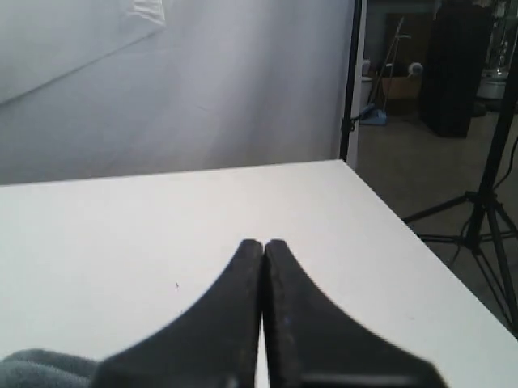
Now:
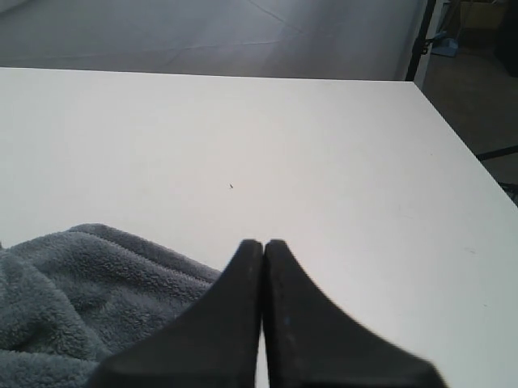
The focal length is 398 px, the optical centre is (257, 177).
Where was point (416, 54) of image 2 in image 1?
[345, 132]
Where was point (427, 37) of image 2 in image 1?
[352, 116]
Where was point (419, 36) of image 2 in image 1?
[345, 116]
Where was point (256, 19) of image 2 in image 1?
[194, 116]
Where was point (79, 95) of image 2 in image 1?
[14, 216]
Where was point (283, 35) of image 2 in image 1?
[222, 127]
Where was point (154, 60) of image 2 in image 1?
[98, 164]
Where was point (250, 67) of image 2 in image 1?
[194, 159]
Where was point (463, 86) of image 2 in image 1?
[397, 151]
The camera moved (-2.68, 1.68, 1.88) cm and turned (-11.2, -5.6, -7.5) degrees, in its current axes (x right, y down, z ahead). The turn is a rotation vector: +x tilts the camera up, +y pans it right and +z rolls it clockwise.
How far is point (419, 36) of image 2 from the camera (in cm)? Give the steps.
Match in image 1: (345, 116)
Lens distortion: small
Without the rotation = (345, 116) rotated by (11.2, 5.6, 7.5) degrees = (406, 46)
Shift in x = 406 - 419 = -13 px
Pixels from centre = 406 - 257 = 149 px
Depth = (focal length × move right - pixels from centre × move ahead) / shift = (398 × (-2.68) - 149 × 1.88) / (-13) = (-1066.64 - 280.12) / (-13) = -1346.76 / (-13) = 103.6 cm
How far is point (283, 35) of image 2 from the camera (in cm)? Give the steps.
Match in image 1: (222, 127)
Lens distortion: small
Without the rotation = (222, 127) rotated by (11.2, 5.6, 7.5) degrees = (273, 44)
Shift in x = 273 - 283 = -10 px
Pixels from centre = 273 - 257 = 16 px
Depth = (focal length × move right - pixels from centre × move ahead) / shift = (398 × (-2.68) - 16 × 1.88) / (-10) = (-1066.64 - 30.08) / (-10) = -1096.72 / (-10) = 109.7 cm
